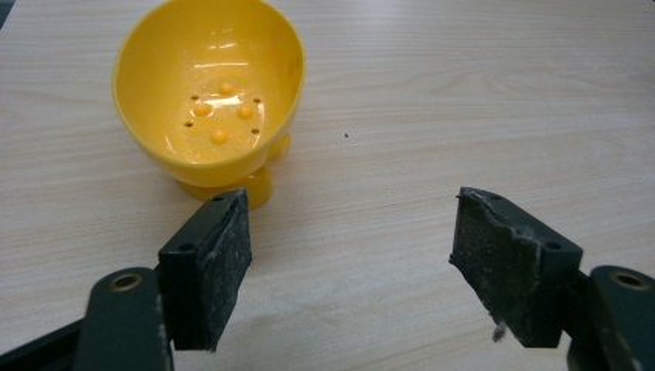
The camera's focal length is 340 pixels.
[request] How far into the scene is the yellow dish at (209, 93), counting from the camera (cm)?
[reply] Depth: 16.7 centimetres.
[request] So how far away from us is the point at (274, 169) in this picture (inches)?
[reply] About 7.3 inches from the camera.
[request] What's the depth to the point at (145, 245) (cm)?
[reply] Around 14.5 centimetres.
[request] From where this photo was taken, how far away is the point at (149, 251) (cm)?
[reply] 14.4 centimetres or so.
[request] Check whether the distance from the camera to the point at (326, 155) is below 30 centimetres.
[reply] yes
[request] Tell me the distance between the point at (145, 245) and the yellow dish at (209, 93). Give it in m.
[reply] About 0.078 metres apart.
